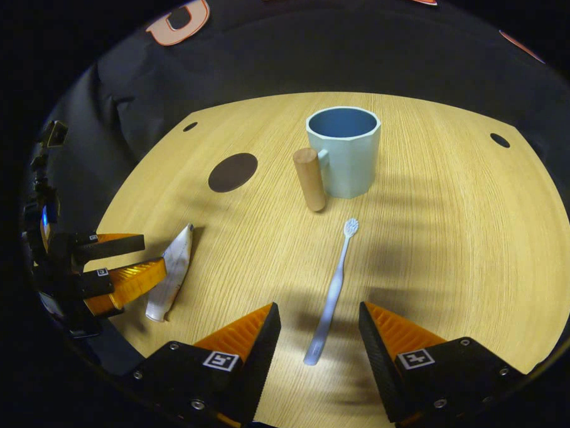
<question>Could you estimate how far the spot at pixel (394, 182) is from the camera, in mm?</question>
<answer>253 millimeters.</answer>
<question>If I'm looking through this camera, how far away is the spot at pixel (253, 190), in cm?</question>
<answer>31.2 centimeters.</answer>
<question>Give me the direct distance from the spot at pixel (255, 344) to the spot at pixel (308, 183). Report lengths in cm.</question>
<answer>16.3 centimeters.</answer>
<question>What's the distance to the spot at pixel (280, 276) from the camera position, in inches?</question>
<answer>8.8 inches.</answer>
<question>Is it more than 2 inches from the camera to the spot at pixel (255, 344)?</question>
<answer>Yes.</answer>
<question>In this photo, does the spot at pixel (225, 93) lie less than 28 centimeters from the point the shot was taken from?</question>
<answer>No.</answer>
